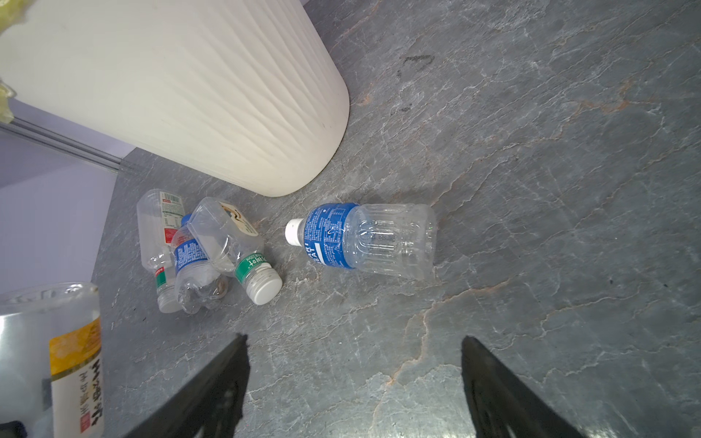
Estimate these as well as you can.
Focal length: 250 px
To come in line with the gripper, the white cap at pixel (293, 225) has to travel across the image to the right.
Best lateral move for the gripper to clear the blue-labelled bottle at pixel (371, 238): left.
